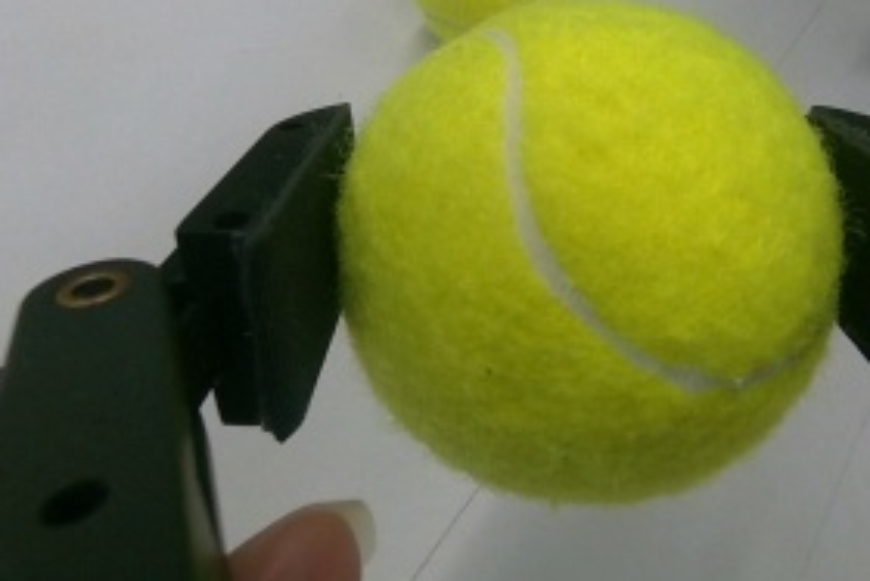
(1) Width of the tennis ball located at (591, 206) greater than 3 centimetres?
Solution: Yes.
